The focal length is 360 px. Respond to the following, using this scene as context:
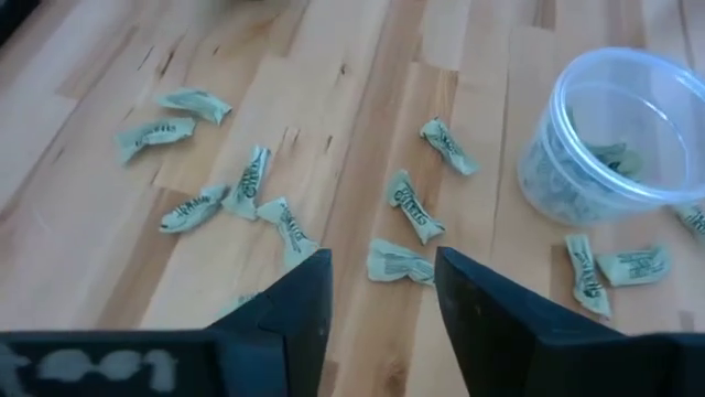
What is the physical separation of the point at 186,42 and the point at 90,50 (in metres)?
0.08

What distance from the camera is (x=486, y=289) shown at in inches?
2.98

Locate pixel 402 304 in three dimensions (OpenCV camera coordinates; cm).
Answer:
(3.2, 6.9, 24.1)

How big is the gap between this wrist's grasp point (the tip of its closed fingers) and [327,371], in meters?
0.14

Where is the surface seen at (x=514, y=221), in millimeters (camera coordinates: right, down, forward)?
(121, 14, 269)

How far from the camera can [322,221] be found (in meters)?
0.26

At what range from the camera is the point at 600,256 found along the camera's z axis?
25.6cm

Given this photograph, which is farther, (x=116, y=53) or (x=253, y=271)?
(x=116, y=53)

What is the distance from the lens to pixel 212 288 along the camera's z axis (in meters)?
0.24

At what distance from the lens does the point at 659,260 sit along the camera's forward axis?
0.25 meters

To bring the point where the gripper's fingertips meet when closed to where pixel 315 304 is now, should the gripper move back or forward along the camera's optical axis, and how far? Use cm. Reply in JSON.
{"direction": "back", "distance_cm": 3.3}

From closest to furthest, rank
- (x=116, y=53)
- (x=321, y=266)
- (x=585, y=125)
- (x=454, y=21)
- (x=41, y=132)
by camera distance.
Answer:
(x=321, y=266) < (x=585, y=125) < (x=41, y=132) < (x=116, y=53) < (x=454, y=21)

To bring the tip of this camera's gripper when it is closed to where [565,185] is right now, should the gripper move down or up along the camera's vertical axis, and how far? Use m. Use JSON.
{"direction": "up", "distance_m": 0.029}

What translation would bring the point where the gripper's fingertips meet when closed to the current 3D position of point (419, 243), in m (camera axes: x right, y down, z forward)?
(0.036, 0.010, 0.149)

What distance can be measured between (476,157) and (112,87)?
0.31 m

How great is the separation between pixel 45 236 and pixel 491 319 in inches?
11.92

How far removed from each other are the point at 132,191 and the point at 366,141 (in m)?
0.18

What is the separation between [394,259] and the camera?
24.1cm

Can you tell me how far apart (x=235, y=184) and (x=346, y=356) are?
5.79 inches

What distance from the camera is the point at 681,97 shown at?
0.719 ft

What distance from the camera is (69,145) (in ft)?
0.91

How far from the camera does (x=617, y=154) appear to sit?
0.22m

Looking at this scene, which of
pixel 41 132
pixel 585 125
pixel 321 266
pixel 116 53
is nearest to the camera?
pixel 321 266

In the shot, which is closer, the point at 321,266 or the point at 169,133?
the point at 321,266

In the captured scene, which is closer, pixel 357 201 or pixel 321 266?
pixel 321 266

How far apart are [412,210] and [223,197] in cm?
13.9

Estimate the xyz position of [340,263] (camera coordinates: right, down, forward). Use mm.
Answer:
(-10, 42, 250)
